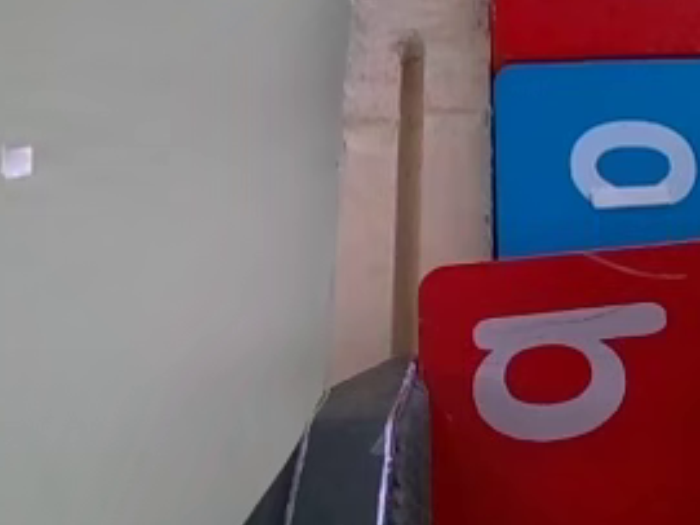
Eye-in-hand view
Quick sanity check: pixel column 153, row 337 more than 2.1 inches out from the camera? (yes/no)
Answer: Yes.
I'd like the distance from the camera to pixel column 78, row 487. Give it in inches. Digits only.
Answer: 4.5
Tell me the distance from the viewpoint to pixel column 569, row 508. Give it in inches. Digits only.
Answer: 3.4
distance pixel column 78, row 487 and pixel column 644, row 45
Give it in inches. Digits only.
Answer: 3.3
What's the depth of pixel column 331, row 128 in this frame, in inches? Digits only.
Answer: 5.3
